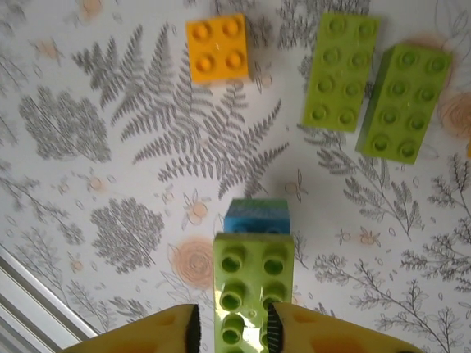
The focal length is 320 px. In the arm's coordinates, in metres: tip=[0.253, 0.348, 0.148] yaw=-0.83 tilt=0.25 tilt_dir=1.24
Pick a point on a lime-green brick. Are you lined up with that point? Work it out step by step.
Lime-green brick: pixel (253, 307)
Going straight down, the gripper lands at: (243, 270)
Offset right in the image ≈ 0.004 m
Offset up in the image ≈ -0.017 m
Image right, in the arm's axes = (cos(yaw), sin(yaw)) = (cos(-0.83), sin(-0.83)) = (0.675, -0.738)
Image up, in the arm's axes = (-sin(yaw), cos(yaw)) = (0.738, 0.675)
Move = offset right * image right + offset up * image up = 0.004 * (0.675, -0.738) + (-0.017) * (0.738, 0.675) = (-0.010, -0.014) m
Target = tip + move = (0.253, 0.348) + (-0.010, -0.014) = (0.243, 0.334) m
Length of the move = sqrt((-0.010)^2 + (-0.014)^2) = 0.017 m
Lined up (within 0.02 m)? 0.017 < 0.02, so yes
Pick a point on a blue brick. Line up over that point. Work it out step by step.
Blue brick: pixel (257, 219)
Going straight down, the gripper lands at: (243, 270)
Offset right in the image ≈ 0.005 m
Offset up in the image ≈ 0.013 m
Image right, in the arm's axes = (cos(yaw), sin(yaw)) = (cos(-0.83), sin(-0.83)) = (0.675, -0.738)
Image up, in the arm's axes = (-sin(yaw), cos(yaw)) = (0.738, 0.675)
Move = offset right * image right + offset up * image up = 0.005 * (0.675, -0.738) + 0.013 * (0.738, 0.675) = (0.013, 0.005) m
Target = tip + move = (0.253, 0.348) + (0.013, 0.005) = (0.266, 0.353) m
Length of the move = sqrt(0.013^2 + 0.005^2) = 0.014 m
Lined up to begin with (within 0.02 m)? 0.014 < 0.02, so yes
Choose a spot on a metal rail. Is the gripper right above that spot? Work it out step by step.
Metal rail: pixel (15, 262)
Going straight down, the gripper lands at: (243, 270)
Offset right in the image ≈ -0.201 m
Offset up in the image ≈ -0.054 m (measured in the arm's xy plane; from this camera angle, the point appears above the landing spot)
Image right, in the arm's axes = (cos(yaw), sin(yaw)) = (cos(-0.83), sin(-0.83)) = (0.675, -0.738)
Image up, in the arm's axes = (-sin(yaw), cos(yaw)) = (0.738, 0.675)
Move = offset right * image right + offset up * image up = -0.201 * (0.675, -0.738) + (-0.054) * (0.738, 0.675) = (-0.176, 0.112) m
Target = tip + move = (0.253, 0.348) + (-0.176, 0.112) = (0.077, 0.460) m
Length of the move = sqrt((-0.176)^2 + 0.112^2) = 0.209 m
Lined up (within 0.02 m)? 0.209 >= 0.02, so no
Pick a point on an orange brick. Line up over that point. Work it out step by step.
Orange brick: pixel (217, 47)
Going straight down, the gripper lands at: (243, 270)
Offset right in the image ≈ -0.018 m
Offset up in the image ≈ 0.095 m
Image right, in the arm's axes = (cos(yaw), sin(yaw)) = (cos(-0.83), sin(-0.83)) = (0.675, -0.738)
Image up, in the arm's axes = (-sin(yaw), cos(yaw)) = (0.738, 0.675)
Move = offset right * image right + offset up * image up = -0.018 * (0.675, -0.738) + 0.095 * (0.738, 0.675) = (0.058, 0.077) m
Target = tip + move = (0.253, 0.348) + (0.058, 0.077) = (0.311, 0.425) m
Length of the move = sqrt(0.058^2 + 0.077^2) = 0.096 m
Lined up to begin with (within 0.02 m)? 0.096 >= 0.02, so no
